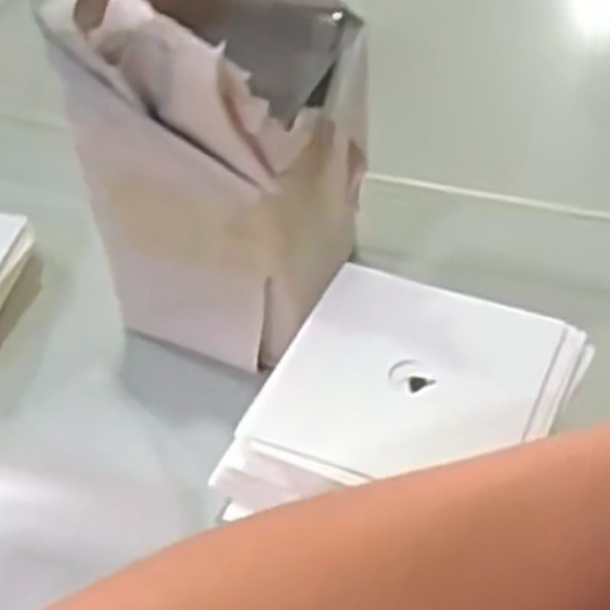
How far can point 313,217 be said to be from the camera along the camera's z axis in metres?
0.439

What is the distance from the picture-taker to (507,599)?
0.260 m

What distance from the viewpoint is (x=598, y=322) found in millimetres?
481

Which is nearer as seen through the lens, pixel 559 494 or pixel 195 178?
pixel 559 494

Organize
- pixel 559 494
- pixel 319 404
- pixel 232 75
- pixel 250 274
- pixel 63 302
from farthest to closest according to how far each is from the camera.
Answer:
1. pixel 63 302
2. pixel 250 274
3. pixel 319 404
4. pixel 232 75
5. pixel 559 494

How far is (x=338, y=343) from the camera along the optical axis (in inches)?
15.77

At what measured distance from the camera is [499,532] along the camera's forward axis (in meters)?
0.262

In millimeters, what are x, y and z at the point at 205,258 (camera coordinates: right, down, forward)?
(-42, -20, 422)

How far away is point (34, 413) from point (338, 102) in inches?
7.98

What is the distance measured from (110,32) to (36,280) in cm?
21.0

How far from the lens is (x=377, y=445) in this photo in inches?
14.66

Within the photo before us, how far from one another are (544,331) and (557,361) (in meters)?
0.015

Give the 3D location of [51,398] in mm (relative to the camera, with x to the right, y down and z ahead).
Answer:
(-121, 45, 478)

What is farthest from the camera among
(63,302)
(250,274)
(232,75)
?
(63,302)

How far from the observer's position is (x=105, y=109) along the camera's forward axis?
0.376 metres

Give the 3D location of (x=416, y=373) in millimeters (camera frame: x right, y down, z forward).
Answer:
(43, 27, 389)

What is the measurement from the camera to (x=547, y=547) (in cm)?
26.6

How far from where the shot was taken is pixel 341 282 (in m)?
0.426

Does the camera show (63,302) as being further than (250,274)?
Yes

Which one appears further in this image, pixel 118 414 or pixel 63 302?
pixel 63 302

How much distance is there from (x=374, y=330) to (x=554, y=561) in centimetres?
15.4

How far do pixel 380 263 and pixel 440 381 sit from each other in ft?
0.488
